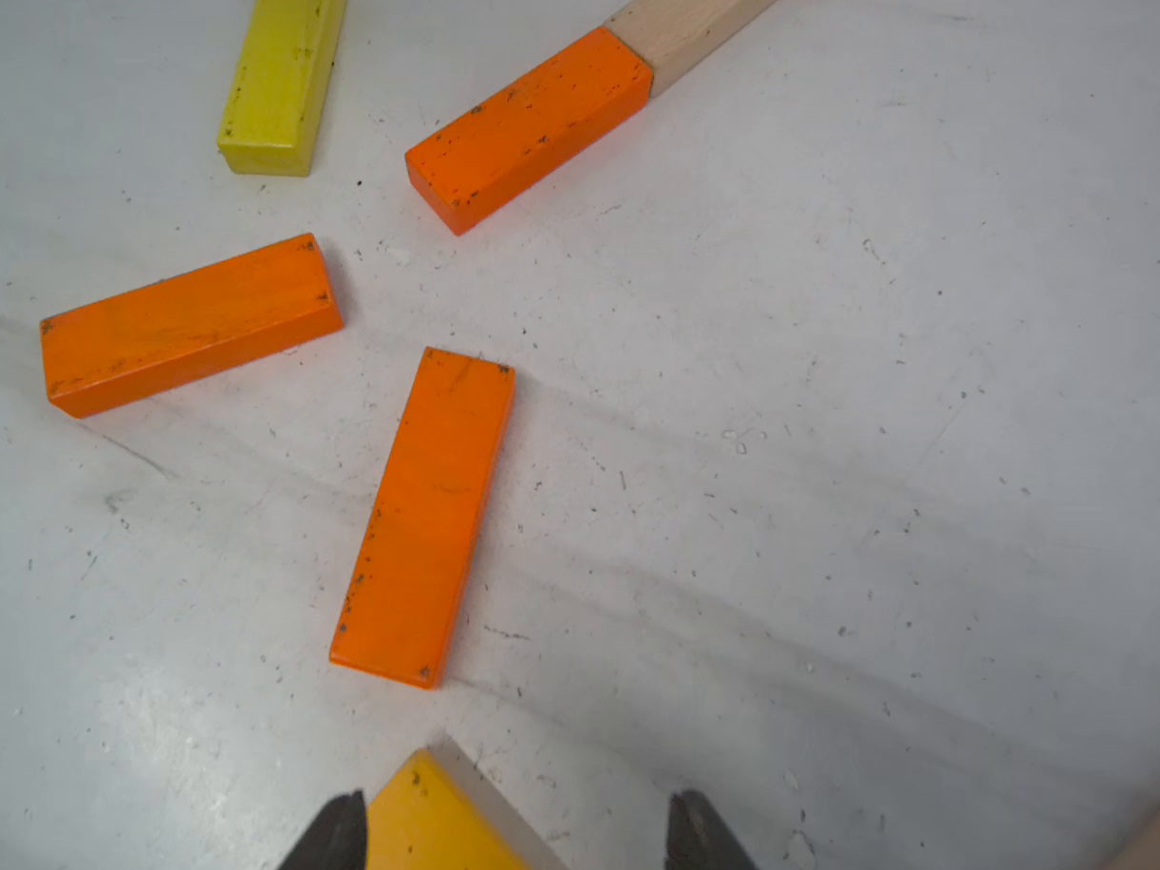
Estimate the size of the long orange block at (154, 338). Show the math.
Actual span ≈ 8.7 cm
Opposite edges: (46, 374), (328, 281)
Span in pixels = √((328 - 46)² + (374 - 281)²) = 297 px
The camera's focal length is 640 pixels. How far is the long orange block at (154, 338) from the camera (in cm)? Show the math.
Depth = focal length · actual span / span in pixels = 640 · 8.7 / 297 = 18.7 cm
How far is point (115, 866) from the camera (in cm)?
16.2
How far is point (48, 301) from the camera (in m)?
0.216
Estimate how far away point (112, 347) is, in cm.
19.3
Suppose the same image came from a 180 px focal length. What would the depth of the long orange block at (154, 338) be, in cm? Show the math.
Depth = focal length · actual span / span in pixels = 180 · 8.7 / 297 = 5.3 cm
